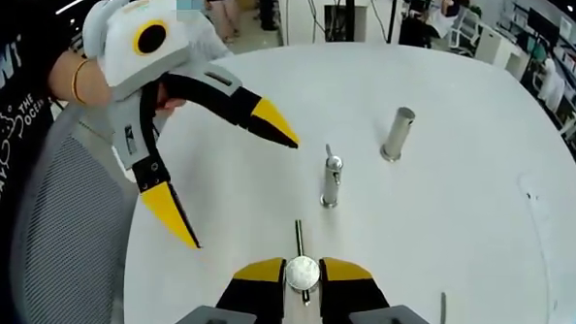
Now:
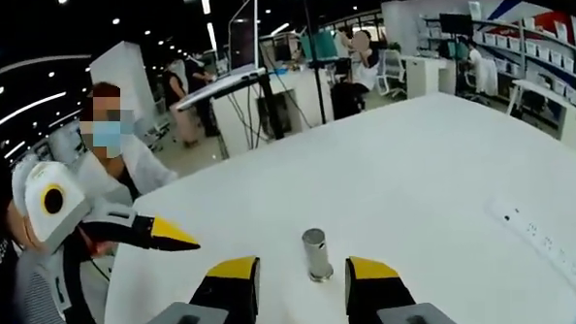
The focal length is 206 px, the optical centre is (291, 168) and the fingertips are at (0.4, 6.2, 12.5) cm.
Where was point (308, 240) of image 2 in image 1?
[401, 113]
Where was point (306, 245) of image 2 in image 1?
[397, 117]
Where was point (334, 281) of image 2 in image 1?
[399, 166]
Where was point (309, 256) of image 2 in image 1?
[393, 130]
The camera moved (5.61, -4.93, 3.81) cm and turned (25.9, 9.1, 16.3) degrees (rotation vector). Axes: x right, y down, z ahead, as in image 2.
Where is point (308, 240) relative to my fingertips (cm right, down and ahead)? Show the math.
In image 1: (401, 113)
Lens distortion: too large to triangulate
Depth by eye: about 15.9 cm
Right of the camera: about 1.4 cm
Down from the camera: about 5.8 cm
Offset = (right, down, depth) - fingertips = (1.4, 5.8, 15.9) - (0.4, 6.2, 12.5) = (1.0, -0.4, 3.4) cm
Between the fingers? no
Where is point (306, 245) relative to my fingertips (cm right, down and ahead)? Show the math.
In image 1: (397, 117)
Lens distortion: too large to triangulate
Depth by eye: about 15.8 cm
Right of the camera: about 1.2 cm
Down from the camera: about 6.3 cm
Offset = (right, down, depth) - fingertips = (1.2, 6.3, 15.8) - (0.4, 6.2, 12.5) = (0.8, 0.1, 3.3) cm
Between the fingers? no
